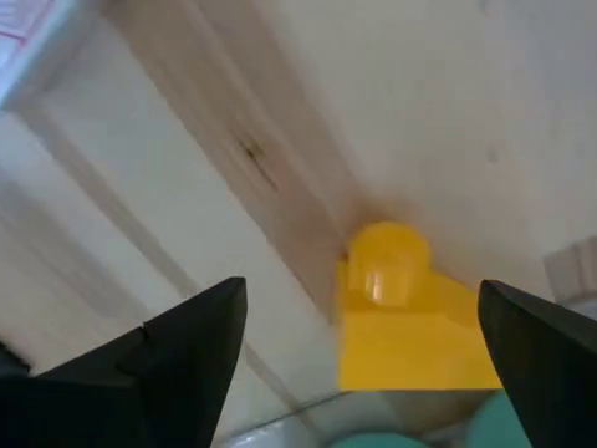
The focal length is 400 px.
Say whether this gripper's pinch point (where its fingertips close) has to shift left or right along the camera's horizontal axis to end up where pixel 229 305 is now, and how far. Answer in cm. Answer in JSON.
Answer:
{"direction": "left", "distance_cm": 3.3}

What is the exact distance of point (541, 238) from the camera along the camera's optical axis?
0.152 metres

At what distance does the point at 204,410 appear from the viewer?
0.269 feet

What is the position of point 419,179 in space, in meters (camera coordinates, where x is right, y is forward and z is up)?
(0.043, 0.141, 0.016)

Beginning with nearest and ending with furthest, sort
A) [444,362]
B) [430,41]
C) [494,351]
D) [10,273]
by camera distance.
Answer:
[494,351], [430,41], [444,362], [10,273]

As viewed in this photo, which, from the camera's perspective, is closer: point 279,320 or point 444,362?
point 444,362

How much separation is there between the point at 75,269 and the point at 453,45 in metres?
0.157

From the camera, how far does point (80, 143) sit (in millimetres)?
136

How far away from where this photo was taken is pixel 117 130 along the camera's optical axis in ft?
0.439

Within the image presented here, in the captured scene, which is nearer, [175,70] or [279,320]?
[175,70]

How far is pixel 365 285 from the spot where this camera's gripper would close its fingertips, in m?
0.023

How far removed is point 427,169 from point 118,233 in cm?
11.4

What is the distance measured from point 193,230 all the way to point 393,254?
74mm

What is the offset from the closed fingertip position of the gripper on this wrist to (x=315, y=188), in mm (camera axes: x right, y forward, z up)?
(-12, 35, 31)

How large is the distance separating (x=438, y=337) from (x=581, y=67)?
9.8 cm

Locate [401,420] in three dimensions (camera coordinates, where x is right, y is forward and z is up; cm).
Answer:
(5.4, 20.9, -10.3)

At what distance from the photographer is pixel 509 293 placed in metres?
0.092

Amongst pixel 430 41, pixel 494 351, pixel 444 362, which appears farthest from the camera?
pixel 444 362

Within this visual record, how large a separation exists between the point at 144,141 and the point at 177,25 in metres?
0.038

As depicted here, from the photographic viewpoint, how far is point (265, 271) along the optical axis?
0.531 feet

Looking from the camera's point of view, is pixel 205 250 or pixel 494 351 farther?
pixel 205 250

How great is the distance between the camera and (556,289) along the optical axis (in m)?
0.165

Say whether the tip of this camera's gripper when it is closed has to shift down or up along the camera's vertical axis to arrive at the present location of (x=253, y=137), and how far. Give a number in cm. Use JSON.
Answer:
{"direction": "up", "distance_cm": 4.7}

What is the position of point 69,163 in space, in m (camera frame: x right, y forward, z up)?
(-0.076, 0.140, 0.020)

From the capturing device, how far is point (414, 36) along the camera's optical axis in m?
0.118

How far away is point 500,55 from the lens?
4.70 inches

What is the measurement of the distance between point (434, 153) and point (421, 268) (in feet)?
0.129
